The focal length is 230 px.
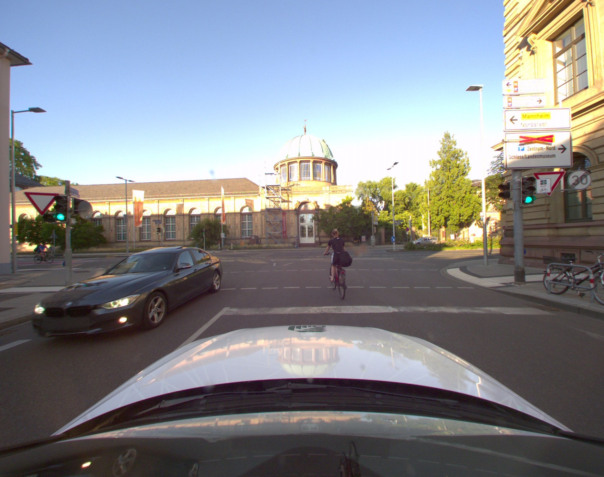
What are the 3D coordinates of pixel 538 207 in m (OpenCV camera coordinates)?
(9.84, -1.29, 9.59)

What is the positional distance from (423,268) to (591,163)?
6648 mm

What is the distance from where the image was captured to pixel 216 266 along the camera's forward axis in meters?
7.20

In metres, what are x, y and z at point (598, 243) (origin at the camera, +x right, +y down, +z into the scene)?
(9.61, 0.16, 7.46)

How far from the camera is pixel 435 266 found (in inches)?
497

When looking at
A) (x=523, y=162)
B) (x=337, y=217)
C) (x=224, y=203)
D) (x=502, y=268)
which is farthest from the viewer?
(x=224, y=203)

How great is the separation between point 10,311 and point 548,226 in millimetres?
17334

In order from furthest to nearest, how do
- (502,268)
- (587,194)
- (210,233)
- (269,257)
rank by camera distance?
(210,233)
(269,257)
(502,268)
(587,194)

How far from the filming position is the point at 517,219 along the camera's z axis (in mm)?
10546

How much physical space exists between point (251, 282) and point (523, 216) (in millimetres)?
12072

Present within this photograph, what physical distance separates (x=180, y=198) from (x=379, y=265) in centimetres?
4115

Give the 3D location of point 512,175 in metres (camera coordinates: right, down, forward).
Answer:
(9.83, -2.91, 10.74)

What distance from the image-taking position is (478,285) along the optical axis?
24.7 ft

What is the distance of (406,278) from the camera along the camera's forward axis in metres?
9.01

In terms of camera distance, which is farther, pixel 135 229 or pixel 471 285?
pixel 135 229

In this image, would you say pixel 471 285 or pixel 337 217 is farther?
pixel 337 217

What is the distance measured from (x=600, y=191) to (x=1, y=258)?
82.0ft

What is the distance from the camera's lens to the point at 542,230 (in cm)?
940

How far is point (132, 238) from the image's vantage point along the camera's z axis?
43.8 metres

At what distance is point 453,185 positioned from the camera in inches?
1549

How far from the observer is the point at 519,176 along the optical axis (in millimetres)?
10414

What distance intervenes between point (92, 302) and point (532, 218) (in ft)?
48.6
